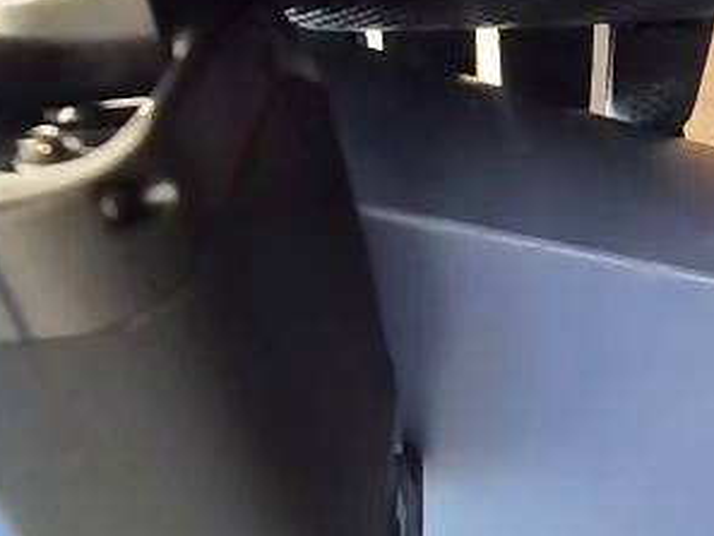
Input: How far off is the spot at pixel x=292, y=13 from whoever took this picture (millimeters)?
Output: 71
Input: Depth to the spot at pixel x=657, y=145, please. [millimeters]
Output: 88
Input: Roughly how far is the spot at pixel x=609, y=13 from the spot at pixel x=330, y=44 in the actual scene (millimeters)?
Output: 36
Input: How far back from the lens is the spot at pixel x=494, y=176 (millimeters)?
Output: 79
